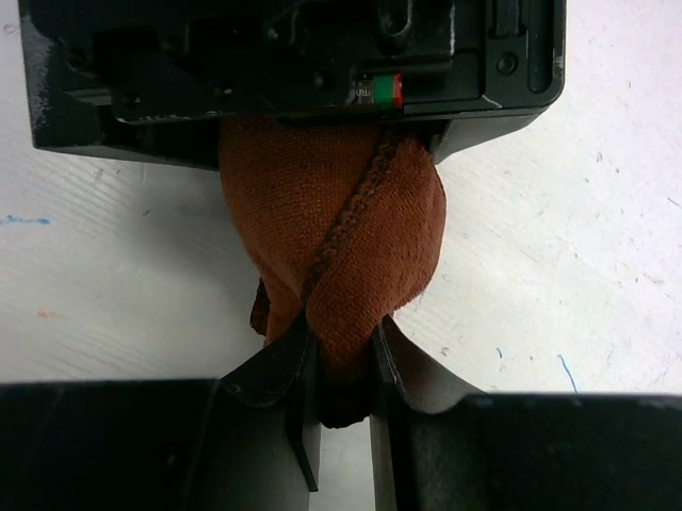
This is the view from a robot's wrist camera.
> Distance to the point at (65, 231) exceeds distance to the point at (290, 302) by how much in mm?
Roughly 33 mm.
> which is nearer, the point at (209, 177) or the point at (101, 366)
The point at (101, 366).
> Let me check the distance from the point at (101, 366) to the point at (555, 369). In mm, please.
Roughly 212 mm.
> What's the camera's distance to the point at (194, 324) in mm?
Roughly 169 mm.
